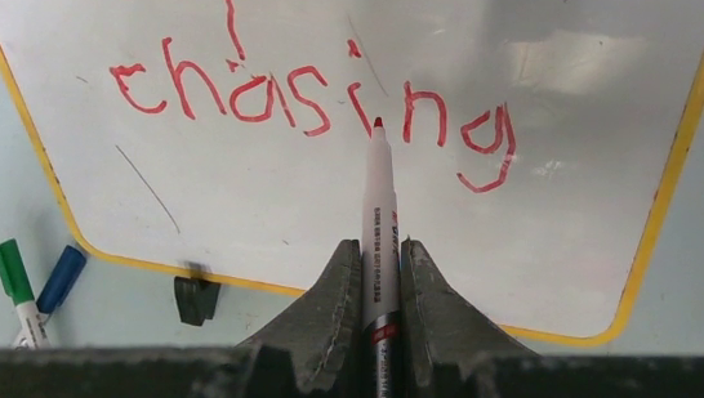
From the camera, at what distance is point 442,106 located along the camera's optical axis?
211 millimetres

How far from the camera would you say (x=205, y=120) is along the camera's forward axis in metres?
0.249

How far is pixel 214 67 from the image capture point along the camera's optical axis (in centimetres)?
23.1

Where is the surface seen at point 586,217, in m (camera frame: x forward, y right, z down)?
(0.220, 0.095, 0.007)

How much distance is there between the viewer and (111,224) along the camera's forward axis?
31.1cm

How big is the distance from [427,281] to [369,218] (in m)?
0.037

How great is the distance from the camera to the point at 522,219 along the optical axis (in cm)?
23.0

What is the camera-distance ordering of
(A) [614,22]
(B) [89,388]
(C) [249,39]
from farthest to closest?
(C) [249,39] → (A) [614,22] → (B) [89,388]

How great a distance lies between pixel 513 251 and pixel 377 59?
0.339 ft

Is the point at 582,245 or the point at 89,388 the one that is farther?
the point at 582,245

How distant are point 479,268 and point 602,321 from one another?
62 mm

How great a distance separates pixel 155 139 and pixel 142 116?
1.2 cm

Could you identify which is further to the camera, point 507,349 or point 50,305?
point 50,305

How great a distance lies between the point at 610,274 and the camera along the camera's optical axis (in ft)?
0.764

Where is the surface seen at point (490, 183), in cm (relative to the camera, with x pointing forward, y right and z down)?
(22.4, 5.7, -0.6)

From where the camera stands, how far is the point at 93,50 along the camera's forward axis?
24.4cm

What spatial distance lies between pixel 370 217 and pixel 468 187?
3.85 inches

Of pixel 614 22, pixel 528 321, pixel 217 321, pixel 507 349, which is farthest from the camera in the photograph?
pixel 217 321

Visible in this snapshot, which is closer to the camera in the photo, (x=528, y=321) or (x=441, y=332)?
(x=441, y=332)

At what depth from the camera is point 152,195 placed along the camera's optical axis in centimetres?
28.7

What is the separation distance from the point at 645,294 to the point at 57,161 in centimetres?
31.0

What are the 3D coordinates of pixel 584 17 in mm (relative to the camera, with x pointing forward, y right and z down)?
(176, 76, -60)

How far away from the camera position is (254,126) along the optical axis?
0.243m
